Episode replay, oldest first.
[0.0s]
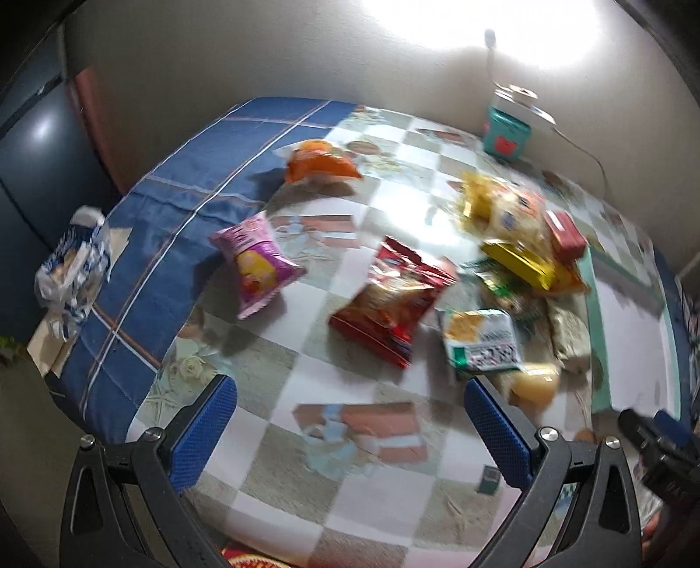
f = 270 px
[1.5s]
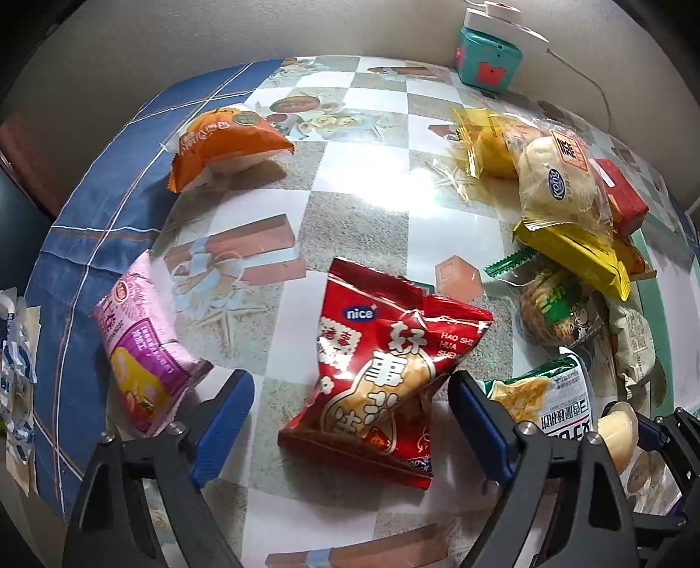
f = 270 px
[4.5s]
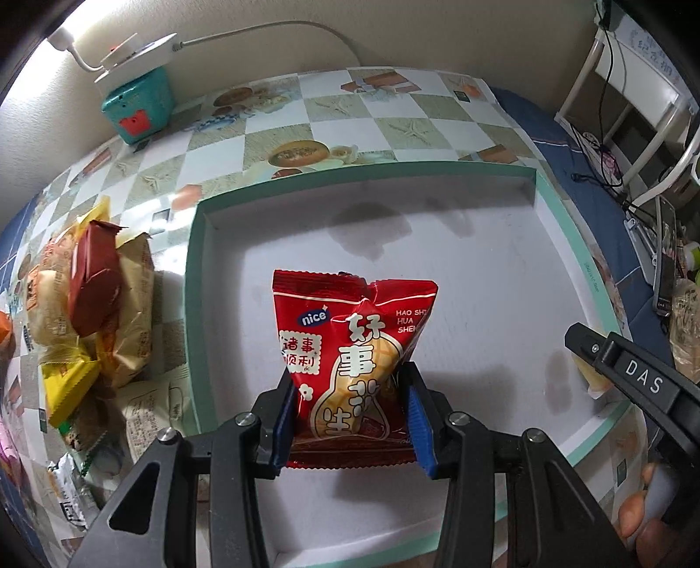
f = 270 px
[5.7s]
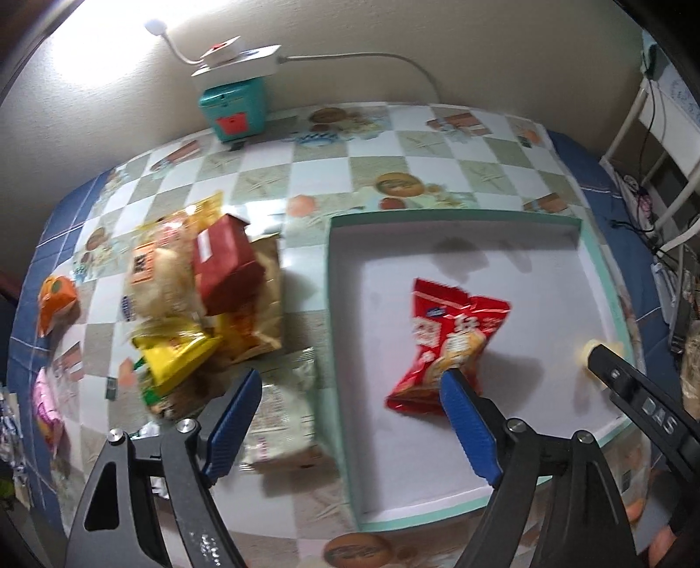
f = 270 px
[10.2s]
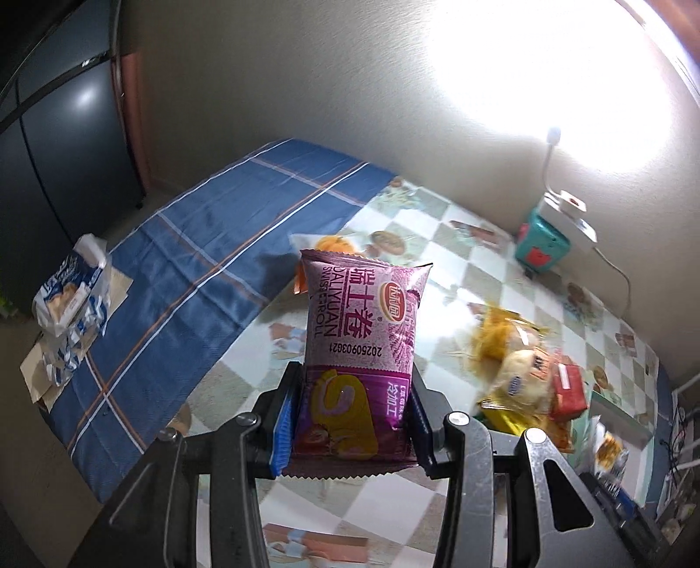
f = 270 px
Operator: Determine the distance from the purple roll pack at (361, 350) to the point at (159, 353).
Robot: Approximately 257 millimetres.
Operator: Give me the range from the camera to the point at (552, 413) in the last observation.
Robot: Approximately 209 millimetres.
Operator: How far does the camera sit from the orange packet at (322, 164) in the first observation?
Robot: Approximately 351 millimetres.
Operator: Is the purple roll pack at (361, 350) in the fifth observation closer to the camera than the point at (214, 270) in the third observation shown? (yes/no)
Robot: Yes.
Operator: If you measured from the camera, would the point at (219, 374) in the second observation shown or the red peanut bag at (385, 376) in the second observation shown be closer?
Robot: The red peanut bag at (385, 376) in the second observation shown.
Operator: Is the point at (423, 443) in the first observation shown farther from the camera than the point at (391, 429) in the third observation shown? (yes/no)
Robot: Yes.
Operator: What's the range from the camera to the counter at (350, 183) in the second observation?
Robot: Approximately 175 millimetres.
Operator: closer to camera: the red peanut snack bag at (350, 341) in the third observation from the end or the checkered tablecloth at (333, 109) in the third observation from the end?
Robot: The red peanut snack bag.
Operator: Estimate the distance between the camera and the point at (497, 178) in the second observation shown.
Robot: Approximately 181 millimetres.
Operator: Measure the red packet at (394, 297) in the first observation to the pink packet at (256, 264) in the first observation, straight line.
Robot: Approximately 129 millimetres.
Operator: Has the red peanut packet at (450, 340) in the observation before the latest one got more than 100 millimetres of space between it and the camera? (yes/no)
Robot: Yes.
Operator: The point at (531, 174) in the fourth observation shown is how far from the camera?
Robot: Approximately 277 millimetres.
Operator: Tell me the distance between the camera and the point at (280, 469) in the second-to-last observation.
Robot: Approximately 157 millimetres.
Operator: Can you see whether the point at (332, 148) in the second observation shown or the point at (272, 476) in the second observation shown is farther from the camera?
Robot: The point at (332, 148) in the second observation shown.
